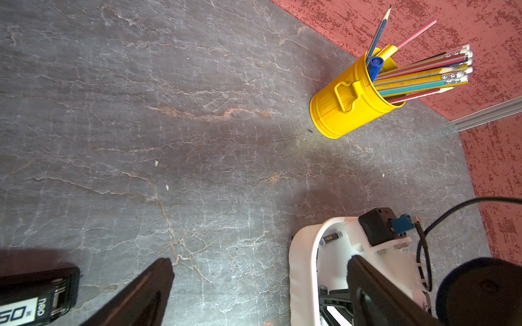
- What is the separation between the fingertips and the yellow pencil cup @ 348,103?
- About 25.6 centimetres.
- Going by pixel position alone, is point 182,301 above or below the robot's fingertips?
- Below.
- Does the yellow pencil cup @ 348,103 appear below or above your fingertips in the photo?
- Above.
